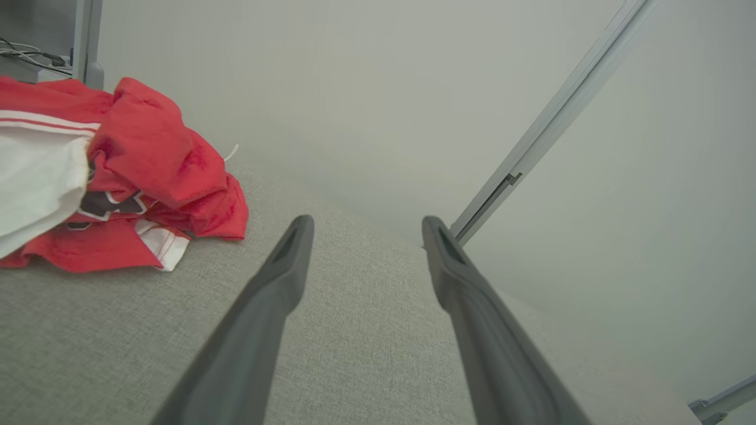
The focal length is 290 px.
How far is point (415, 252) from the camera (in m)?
0.436
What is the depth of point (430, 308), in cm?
33.5
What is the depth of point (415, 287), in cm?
35.7
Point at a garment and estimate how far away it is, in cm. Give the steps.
Location: (163, 192)
Edges: (124, 78), (124, 267)
Size in the image = 267 - 78 = 189 px
Real size ~ 14.0 cm
Distance = focal length * real size / size in the image = 290 * 14.0 / 189 = 21.5 cm
